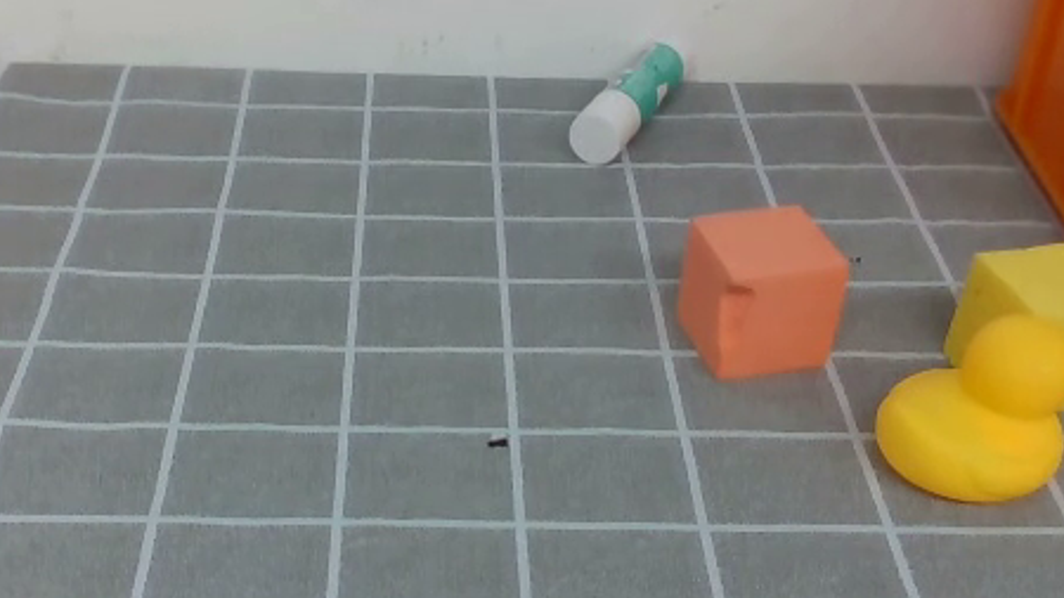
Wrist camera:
- Determine the physical width of the orange cube. Measure in millimetres. Digits only.
= 52
- The yellow duck near <970, 431> is how far from the orange cube near <767, 277>? Measure in millimetres. Digits only.
= 70
